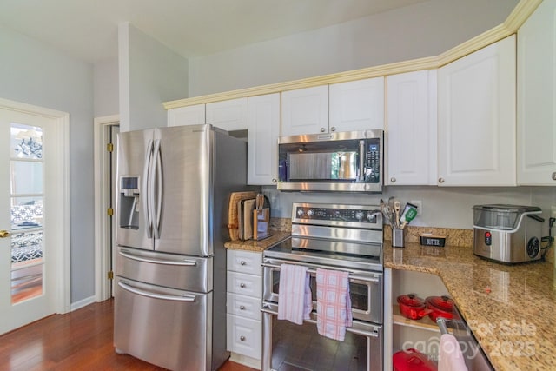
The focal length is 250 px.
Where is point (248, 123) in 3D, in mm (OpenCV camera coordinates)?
(-271, -558, 2283)

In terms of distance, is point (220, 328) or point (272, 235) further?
point (272, 235)

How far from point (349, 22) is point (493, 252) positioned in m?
2.12

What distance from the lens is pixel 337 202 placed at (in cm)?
223

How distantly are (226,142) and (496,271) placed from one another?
187 cm

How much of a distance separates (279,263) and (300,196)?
2.60 feet

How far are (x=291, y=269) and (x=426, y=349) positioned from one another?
125 centimetres

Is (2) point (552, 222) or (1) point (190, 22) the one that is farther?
(1) point (190, 22)

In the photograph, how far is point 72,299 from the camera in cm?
280

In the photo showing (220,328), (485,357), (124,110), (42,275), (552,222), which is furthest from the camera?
(42,275)

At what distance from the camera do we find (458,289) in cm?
111

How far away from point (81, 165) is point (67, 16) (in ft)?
4.87

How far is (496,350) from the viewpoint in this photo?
70cm

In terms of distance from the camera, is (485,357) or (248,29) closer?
(485,357)

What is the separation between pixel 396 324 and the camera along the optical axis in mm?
1838

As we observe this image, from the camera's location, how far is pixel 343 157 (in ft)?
6.23

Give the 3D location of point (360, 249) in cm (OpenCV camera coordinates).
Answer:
(59, 47, 183)

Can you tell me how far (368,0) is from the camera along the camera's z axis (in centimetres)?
201

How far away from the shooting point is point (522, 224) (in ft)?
4.52

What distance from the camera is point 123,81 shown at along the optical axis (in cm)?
226

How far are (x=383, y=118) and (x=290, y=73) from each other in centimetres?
110

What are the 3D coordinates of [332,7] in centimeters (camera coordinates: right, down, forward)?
(45, -148, 209)

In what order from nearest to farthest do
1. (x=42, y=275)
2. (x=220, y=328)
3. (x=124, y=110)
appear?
(x=220, y=328) < (x=124, y=110) < (x=42, y=275)
